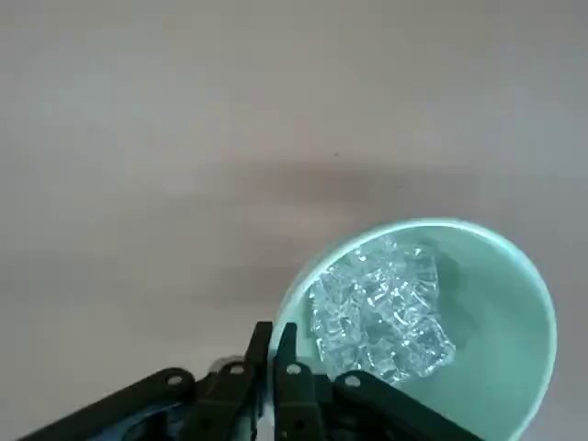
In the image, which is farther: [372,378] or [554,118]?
[554,118]

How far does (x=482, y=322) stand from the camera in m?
0.18

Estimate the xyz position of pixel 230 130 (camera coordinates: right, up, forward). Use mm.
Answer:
(-49, 71, 267)

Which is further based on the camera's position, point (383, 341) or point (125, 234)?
point (125, 234)

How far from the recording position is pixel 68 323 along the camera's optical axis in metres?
0.28

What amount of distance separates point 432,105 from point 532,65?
0.283 feet

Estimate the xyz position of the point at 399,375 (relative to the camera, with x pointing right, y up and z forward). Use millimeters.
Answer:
(56, -81, 191)

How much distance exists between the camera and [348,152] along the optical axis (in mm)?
279

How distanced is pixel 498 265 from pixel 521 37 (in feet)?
0.71

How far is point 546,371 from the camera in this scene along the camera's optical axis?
0.505 ft

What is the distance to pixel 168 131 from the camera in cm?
26.2

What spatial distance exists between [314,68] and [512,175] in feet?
0.61

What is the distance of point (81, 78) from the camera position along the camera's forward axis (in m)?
0.25

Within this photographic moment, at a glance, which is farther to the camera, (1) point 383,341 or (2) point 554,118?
(2) point 554,118

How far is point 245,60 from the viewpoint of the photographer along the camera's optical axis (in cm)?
25.8

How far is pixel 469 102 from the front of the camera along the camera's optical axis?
0.28 m

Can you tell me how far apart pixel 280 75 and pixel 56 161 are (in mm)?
176

